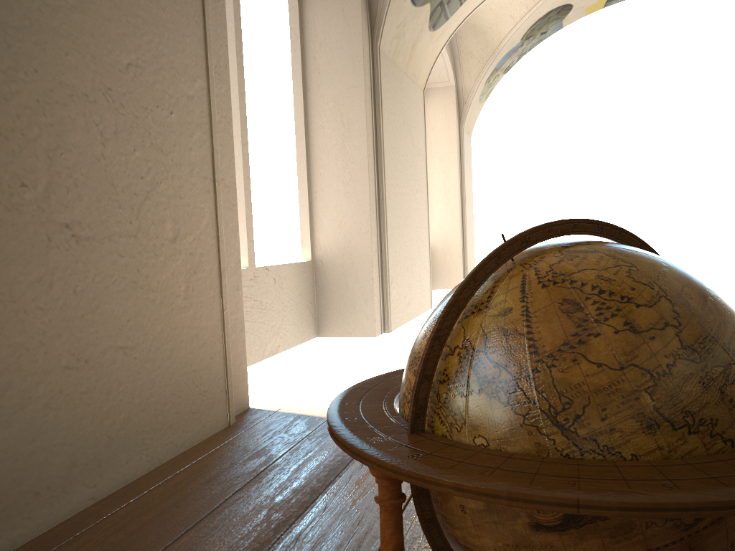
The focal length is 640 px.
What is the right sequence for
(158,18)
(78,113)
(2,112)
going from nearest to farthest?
(2,112) < (78,113) < (158,18)

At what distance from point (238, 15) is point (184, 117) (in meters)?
3.44

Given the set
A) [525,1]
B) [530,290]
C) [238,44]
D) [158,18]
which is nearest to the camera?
[530,290]

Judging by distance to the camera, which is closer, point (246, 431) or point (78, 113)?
point (78, 113)

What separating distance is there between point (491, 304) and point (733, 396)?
50cm

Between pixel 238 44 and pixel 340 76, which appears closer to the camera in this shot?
pixel 238 44

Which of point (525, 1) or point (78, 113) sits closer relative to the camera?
point (78, 113)

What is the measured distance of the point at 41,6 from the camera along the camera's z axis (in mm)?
3287

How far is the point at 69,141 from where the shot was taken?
3454 mm

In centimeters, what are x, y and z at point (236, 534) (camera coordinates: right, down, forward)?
(-64, 121, 311)

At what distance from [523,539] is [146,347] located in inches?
129

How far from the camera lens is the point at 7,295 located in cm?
305

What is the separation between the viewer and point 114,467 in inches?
148

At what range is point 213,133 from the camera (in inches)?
191

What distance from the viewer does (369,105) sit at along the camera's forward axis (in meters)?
9.08

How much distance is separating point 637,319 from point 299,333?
25.3ft

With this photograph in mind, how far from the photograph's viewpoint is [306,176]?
9.19 metres

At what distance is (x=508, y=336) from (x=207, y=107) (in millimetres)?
4044

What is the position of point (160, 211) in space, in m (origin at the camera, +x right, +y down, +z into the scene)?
(-1.37, -0.51, 4.22)

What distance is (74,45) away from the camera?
3503 millimetres

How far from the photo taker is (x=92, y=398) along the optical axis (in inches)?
141

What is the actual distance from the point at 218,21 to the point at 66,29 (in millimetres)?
1907

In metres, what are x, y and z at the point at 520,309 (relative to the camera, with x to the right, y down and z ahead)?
(0.33, 0.05, 1.36)
